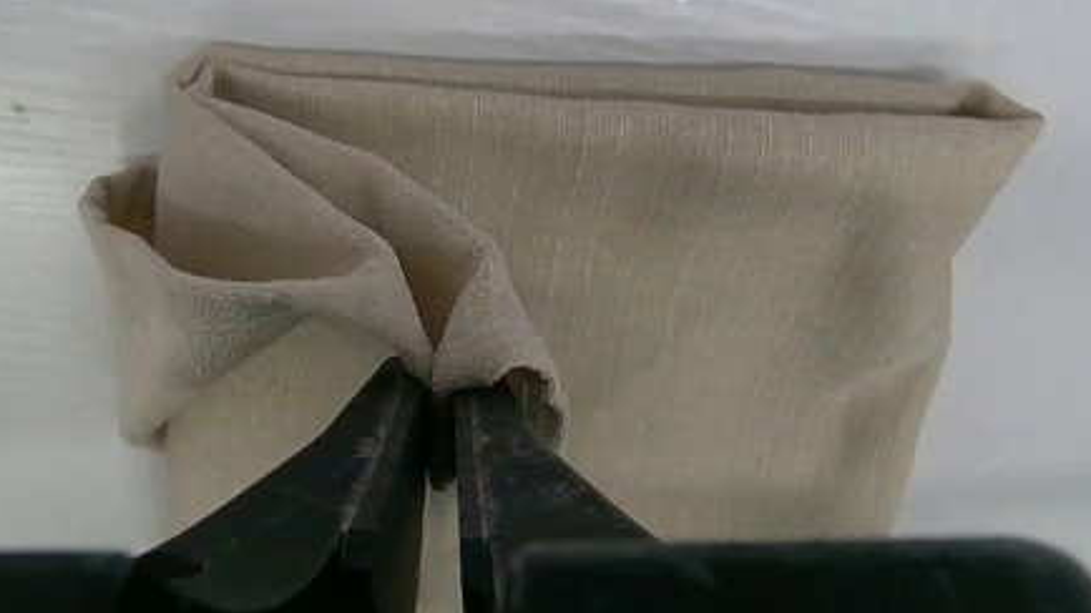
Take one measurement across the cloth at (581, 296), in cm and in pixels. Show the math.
Real size ≈ 17.0 cm
Edges: (107, 284), (949, 306)
Size in pixels = √((949 − 107)² + (306 − 284)²) = 842 px
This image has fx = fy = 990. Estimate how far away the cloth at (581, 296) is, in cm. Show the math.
Depth = focal length × real size ÷ size in pixels = 990 × 17.0 ÷ 842 = 20.0 cm
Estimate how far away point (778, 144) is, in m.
0.185
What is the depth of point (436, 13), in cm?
17.7
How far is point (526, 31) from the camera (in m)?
0.181
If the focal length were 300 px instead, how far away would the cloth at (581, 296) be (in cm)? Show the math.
Depth = focal length × real size ÷ size in pixels = 300 × 17.0 ÷ 842 = 6.1 cm
